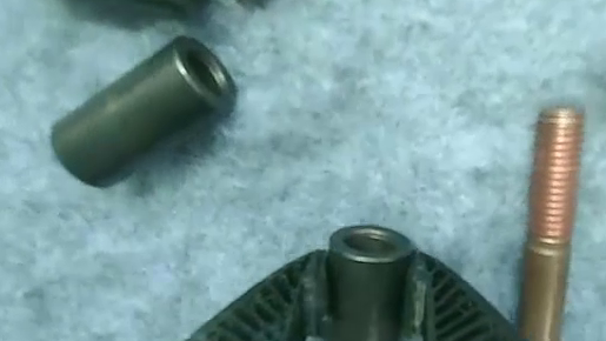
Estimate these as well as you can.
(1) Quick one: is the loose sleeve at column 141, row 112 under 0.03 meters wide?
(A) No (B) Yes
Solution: (B)
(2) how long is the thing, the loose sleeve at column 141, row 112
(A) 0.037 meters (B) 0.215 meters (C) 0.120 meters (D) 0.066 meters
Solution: (A)
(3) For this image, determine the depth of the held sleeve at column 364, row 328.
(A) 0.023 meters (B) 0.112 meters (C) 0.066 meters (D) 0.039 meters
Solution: (B)
